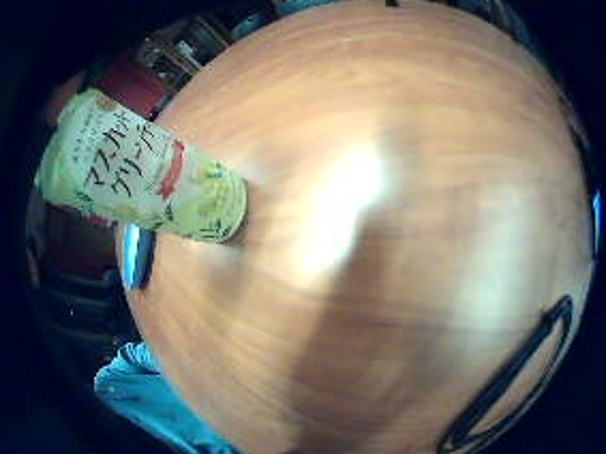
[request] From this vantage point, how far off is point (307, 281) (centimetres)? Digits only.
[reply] 8.6
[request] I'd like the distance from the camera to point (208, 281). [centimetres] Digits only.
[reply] 13.0
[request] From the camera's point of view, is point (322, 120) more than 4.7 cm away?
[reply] yep
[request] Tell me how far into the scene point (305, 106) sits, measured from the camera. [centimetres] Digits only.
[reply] 11.1
